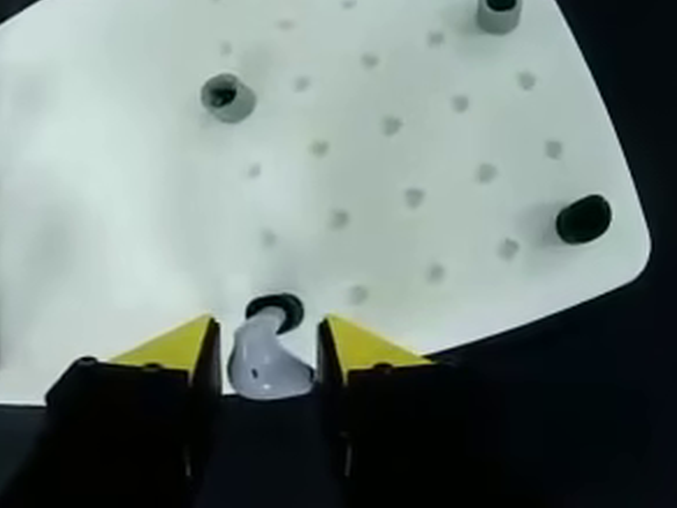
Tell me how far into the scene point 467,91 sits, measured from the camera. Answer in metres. approx. 0.123 m
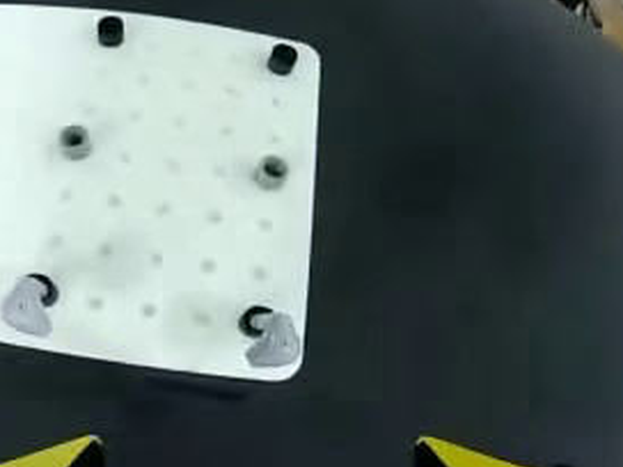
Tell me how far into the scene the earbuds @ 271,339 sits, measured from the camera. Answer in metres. approx. 0.151 m
